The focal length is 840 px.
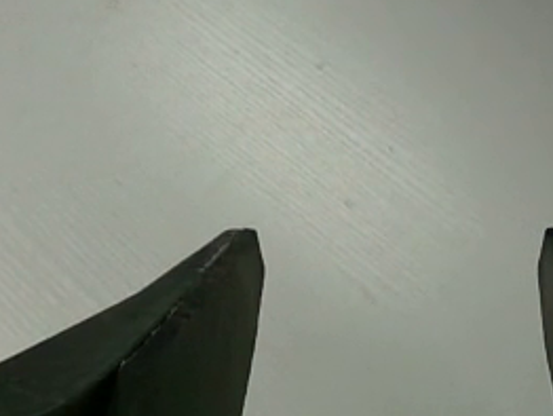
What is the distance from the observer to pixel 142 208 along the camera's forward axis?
46.8 cm

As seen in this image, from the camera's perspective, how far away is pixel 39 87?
1.642 ft

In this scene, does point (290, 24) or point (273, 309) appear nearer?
point (273, 309)

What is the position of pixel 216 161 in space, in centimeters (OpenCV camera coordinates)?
(-3.2, -2.6, 46.8)

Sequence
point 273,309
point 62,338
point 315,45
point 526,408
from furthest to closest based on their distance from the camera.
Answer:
1. point 315,45
2. point 273,309
3. point 526,408
4. point 62,338

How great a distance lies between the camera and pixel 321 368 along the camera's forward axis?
0.426 m

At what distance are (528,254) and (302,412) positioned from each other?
0.456 ft

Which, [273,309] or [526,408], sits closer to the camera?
[526,408]

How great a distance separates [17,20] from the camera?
0.517m

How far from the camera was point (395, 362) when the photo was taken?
16.54 inches

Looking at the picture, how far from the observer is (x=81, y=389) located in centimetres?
8.1

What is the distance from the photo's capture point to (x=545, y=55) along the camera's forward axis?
452 millimetres

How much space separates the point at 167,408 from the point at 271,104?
382 millimetres

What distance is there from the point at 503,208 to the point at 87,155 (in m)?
0.232

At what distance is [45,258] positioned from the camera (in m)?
0.469

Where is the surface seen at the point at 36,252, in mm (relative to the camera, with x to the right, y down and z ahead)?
(-126, 23, 471)

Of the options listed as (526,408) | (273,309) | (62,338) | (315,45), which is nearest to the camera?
(62,338)

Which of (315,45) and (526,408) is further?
(315,45)

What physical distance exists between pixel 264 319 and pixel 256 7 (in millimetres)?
184

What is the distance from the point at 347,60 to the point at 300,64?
2.7 cm

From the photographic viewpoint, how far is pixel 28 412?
7.4 cm

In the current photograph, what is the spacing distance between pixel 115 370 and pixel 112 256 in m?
0.382

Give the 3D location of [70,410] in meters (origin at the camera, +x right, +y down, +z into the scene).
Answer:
(-0.017, 0.017, 0.075)
